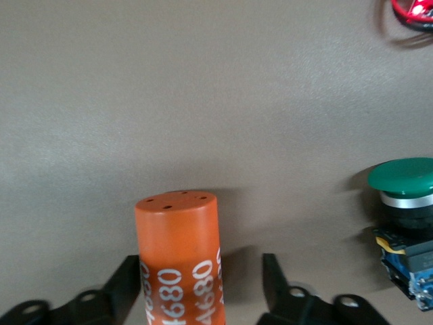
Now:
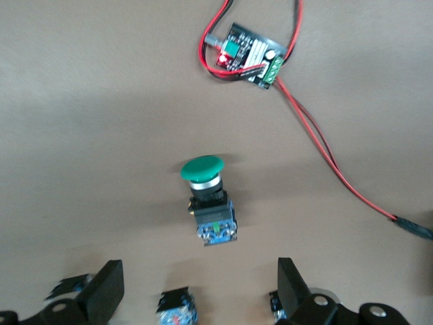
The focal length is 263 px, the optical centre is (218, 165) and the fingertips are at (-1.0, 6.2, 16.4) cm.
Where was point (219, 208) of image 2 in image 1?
out of view
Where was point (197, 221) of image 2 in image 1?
[413, 265]
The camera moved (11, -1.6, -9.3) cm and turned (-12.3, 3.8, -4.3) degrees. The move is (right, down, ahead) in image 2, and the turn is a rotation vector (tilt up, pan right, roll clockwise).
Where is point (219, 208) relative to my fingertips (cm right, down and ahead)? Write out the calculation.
In image 1: out of view, so can't triangulate
Depth ≈ 23.4 cm
Right of the camera = (x - centre x) · depth / focal length = (219 - 218) · 23.4 / 263 = 0.1 cm
Down from the camera = (y - centre y) · depth / focal length = (208 - 165) · 23.4 / 263 = 3.8 cm
From the fingertips = (right, down, depth) - fingertips = (0.1, 3.8, 23.4) - (-1.0, 6.2, 16.4) = (1.1, -2.4, 7.0) cm
Between the fingers? no
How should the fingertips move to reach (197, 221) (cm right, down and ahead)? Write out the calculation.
In image 1: (413, 265)
Lens distortion: small
Without the rotation = (413, 265) rotated by (12.3, -3.8, 4.3) degrees = (372, 214)
Parallax in x = 372 - 197 = 175 px
Pixels from centre = 372 - 218 = 154 px
Depth = (focal length · move right - pixels from centre · move ahead) / parallax = (263 · 11 - 154 · (-9.3)) / 175 = (2893 - (-1432.2)) / 175 = 4325.2 / 175 = 24.7 cm
Right of the camera = (x - centre x) · depth / focal length = (197 - 218) · 24.7 / 263 = -2.0 cm
Down from the camera = (y - centre y) · depth / focal length = (221 - 165) · 24.7 / 263 = 5.3 cm
From the fingertips = (right, down, depth) - fingertips = (-2.0, 5.3, 24.7) - (-1.0, 6.2, 16.4) = (-1.0, -0.9, 8.3) cm
Between the fingers? no
